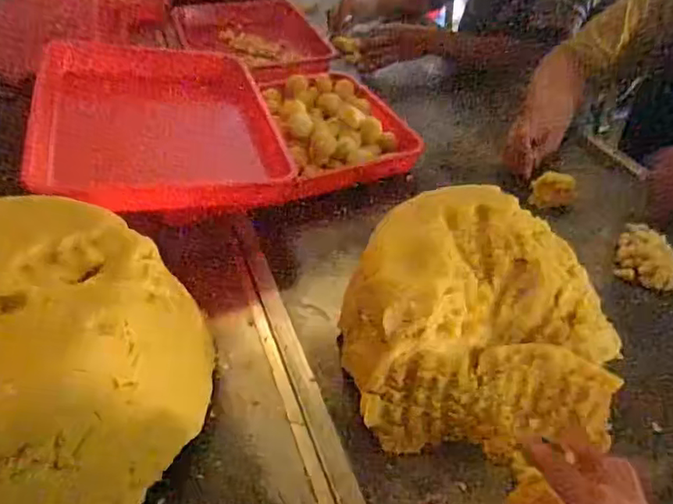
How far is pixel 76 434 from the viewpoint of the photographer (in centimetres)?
42.9

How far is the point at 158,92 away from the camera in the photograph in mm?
929

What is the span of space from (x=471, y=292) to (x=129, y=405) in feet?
1.02

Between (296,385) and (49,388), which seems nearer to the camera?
(49,388)

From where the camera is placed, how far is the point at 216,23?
1.21 metres

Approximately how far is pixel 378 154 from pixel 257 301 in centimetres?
33.6

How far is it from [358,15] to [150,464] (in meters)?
1.04

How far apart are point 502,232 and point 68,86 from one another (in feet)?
2.23

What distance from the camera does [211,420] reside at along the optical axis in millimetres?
548

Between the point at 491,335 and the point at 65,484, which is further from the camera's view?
the point at 491,335

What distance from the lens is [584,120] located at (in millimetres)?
1002

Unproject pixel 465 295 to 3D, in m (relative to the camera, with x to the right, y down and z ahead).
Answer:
(0.118, 0.040, 0.530)

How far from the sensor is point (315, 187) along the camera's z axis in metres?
0.80

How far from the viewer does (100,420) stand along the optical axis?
17.29 inches

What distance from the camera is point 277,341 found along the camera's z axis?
0.61 m

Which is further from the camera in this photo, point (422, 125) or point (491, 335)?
point (422, 125)

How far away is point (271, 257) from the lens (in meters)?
0.79

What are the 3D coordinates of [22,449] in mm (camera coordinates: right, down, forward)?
(-219, 138, 403)

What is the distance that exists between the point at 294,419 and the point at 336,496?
0.09 meters

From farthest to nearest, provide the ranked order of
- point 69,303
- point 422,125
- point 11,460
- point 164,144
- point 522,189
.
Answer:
1. point 422,125
2. point 164,144
3. point 522,189
4. point 69,303
5. point 11,460

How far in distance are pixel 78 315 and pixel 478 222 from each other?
0.38 metres

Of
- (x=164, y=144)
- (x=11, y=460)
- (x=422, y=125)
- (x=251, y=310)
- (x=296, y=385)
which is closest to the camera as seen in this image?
(x=11, y=460)

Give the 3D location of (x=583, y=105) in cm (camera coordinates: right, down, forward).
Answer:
(42.8, -25.3, 100.1)
